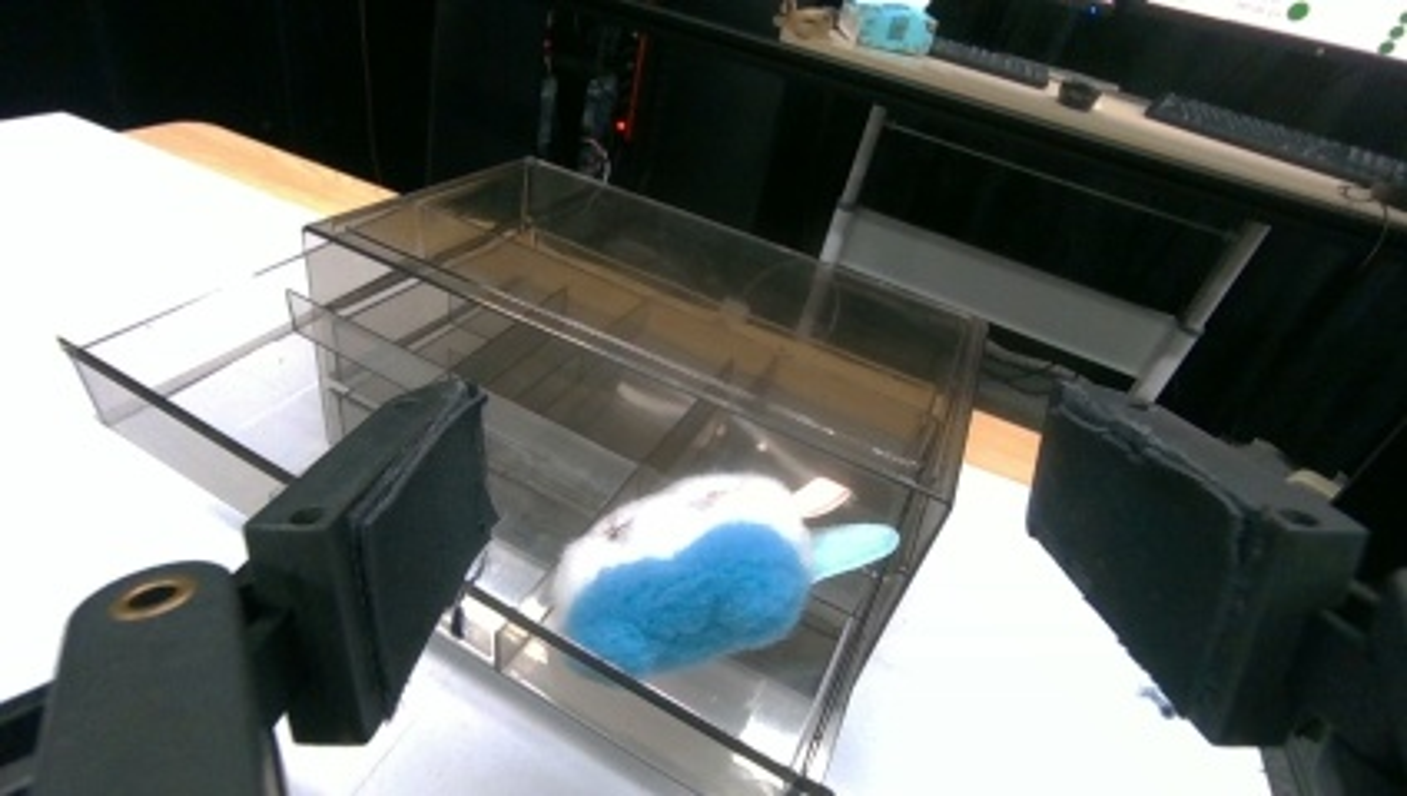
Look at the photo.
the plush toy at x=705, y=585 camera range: 154 mm
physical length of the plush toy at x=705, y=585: 85 mm
